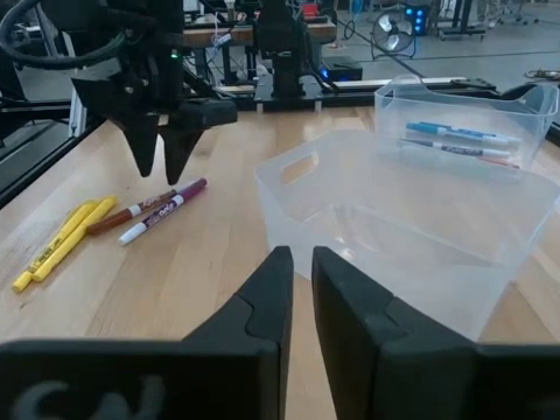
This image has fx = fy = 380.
Input: Compare the spot at x=70, y=261 with the spot at x=246, y=309: which one is closer to the camera?
Output: the spot at x=246, y=309
Input: So how far is the spot at x=446, y=280 from the spot at x=299, y=361?
Output: about 113 mm
Input: How far does the spot at x=281, y=113 lie from the point of view of this shot?
Output: about 728 mm
Input: nearer the camera? the spot at x=510, y=19 or the spot at x=446, y=280
Output: the spot at x=446, y=280
Input: Can you measure the spot at x=510, y=19 to the spot at x=142, y=333?
Output: about 5304 mm
Input: Please compute the straight-line distance between the spot at x=246, y=309 and the spot at x=281, y=113.
Output: about 690 mm
Input: Estimate depth: the spot at x=299, y=361.
Output: about 253 mm
